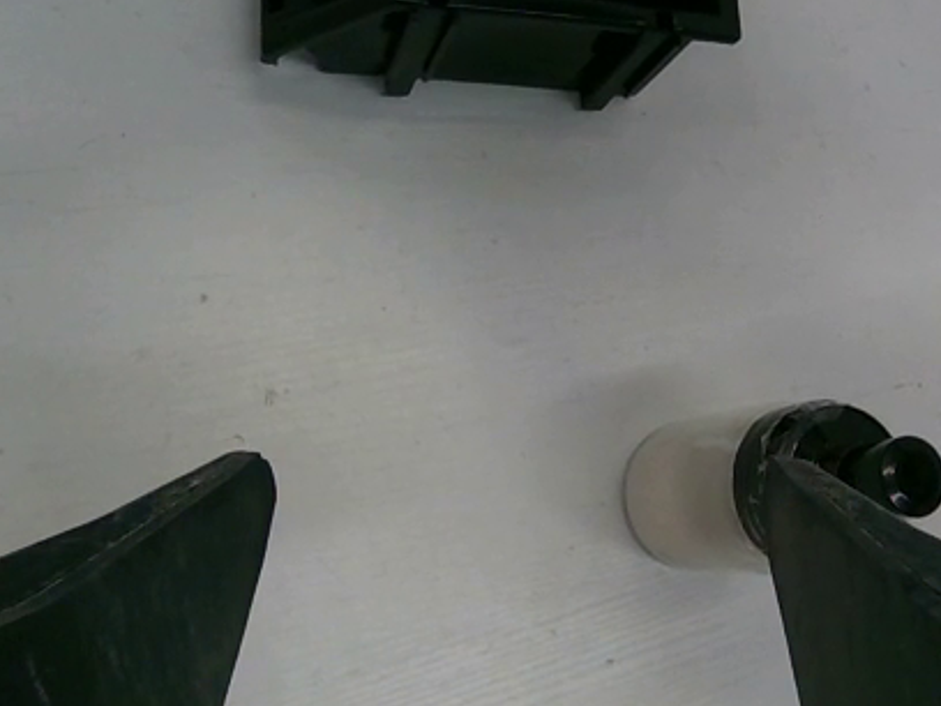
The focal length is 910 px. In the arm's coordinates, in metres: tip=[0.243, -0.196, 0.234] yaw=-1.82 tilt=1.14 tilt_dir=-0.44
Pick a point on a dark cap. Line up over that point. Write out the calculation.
Dark cap: pixel (817, 439)
Spot straight below the gripper: (320, 530)
Gap right in the picture ~ 0.143 m
Gap up in the picture ~ 0.027 m
Picture right, in the arm's axes = (cos(yaw), sin(yaw)) = (cos(-1.82), sin(-1.82)) = (-0.247, -0.969)
Picture up, in the arm's axes = (-sin(yaw), cos(yaw)) = (0.969, -0.247)
Move = gap right * picture right + gap up * picture up = 0.143 * (-0.247, -0.969) + 0.027 * (0.969, -0.247) = (-0.009, -0.145) m
New position = tip + move = (0.243, -0.196) + (-0.009, -0.145) = (0.234, -0.341) m
Distance to move = sqrt((-0.009)**2 + (-0.145)**2) = 0.145 m
Lined up already (within 0.02 m)? 0.145 >= 0.02, so no
